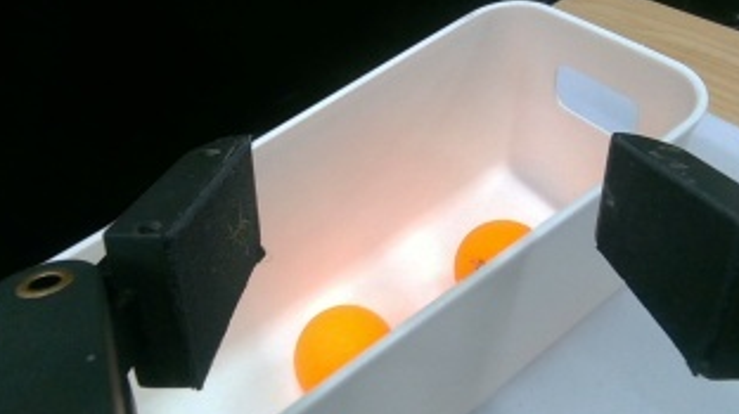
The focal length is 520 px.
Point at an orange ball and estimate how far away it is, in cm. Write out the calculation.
Position in the image: (346, 327)
Edge pixels: (295, 365), (369, 311)
Span in pixels = sqrt((369 - 295)^2 + (365 - 311)^2) = 92 px
True span ≈ 3.5 cm
Depth = focal length * true span / span in pixels = 520 * 3.5 / 92 = 19.8 cm
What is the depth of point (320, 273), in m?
0.238
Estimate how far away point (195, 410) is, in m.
0.225
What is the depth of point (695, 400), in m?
0.187
